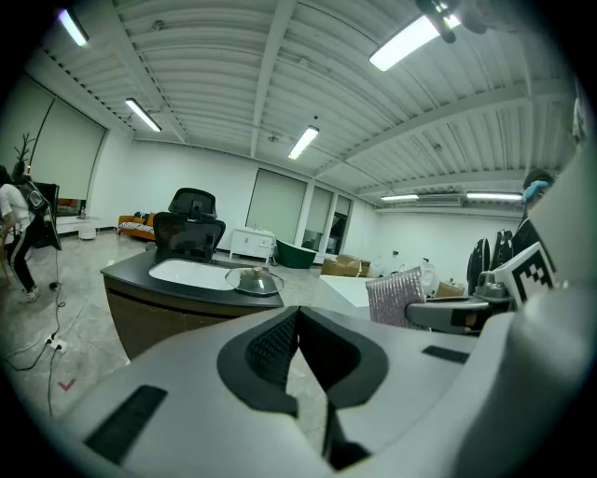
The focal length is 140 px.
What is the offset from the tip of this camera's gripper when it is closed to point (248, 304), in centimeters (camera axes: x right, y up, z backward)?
(-19.1, -19.9, -37.8)

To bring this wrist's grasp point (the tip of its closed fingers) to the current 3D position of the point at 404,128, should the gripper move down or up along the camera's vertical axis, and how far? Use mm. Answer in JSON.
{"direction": "up", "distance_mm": 1581}

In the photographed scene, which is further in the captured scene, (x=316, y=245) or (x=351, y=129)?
(x=316, y=245)

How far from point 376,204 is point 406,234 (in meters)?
1.594

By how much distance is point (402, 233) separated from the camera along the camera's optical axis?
417.9cm

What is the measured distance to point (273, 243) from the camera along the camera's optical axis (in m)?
3.911

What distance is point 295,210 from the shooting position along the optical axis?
423.8 centimetres

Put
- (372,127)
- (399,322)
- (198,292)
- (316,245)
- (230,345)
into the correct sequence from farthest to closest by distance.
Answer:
(316,245) > (372,127) > (198,292) > (399,322) > (230,345)

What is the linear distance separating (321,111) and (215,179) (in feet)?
9.598

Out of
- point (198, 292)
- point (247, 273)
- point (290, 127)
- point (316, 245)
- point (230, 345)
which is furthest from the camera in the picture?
point (316, 245)

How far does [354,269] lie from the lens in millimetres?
3335

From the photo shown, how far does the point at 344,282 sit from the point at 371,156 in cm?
257.5

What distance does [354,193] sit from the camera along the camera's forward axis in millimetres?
4545

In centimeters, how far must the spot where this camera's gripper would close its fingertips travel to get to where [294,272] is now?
340.0

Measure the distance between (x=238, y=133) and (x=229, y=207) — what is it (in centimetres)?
180.6

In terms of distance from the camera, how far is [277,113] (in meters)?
1.856

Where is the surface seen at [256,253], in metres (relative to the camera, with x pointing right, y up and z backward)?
(-1.020, -0.381, -3.404)

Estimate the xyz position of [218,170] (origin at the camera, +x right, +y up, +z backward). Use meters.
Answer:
(-2.045, 1.772, -3.193)

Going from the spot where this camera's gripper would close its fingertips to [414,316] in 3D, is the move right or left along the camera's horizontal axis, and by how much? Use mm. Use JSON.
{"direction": "right", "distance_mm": 139}

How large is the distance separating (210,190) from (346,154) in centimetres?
335.9

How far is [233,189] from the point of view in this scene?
341.5cm

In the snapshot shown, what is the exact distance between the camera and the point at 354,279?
5.861ft

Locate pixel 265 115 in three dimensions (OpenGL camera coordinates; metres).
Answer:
(-0.543, 2.105, -1.926)

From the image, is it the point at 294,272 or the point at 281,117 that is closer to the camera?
the point at 281,117

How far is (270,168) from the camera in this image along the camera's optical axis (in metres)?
3.741

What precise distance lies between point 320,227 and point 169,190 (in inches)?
178.37

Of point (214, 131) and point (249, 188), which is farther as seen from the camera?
point (249, 188)
